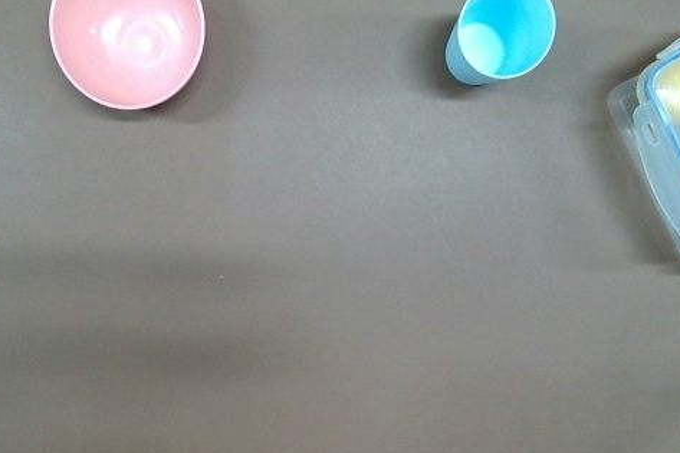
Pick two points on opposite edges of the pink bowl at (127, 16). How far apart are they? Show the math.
Actual size ≈ 13.1 cm
Edges: (49, 25), (203, 25)
Size in pixels = 203 - 49 = 154 px
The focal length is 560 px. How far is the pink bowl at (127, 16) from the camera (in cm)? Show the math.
Distance from the camera = focal length × actual size / size in pixels = 560 × 13.1 / 154 = 47.6 cm
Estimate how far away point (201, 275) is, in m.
0.553
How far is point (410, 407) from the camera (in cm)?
57.1
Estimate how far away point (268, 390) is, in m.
0.572
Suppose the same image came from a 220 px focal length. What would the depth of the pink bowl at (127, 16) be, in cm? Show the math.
Distance from the camera = focal length × actual size / size in pixels = 220 × 13.1 / 154 = 18.7 cm
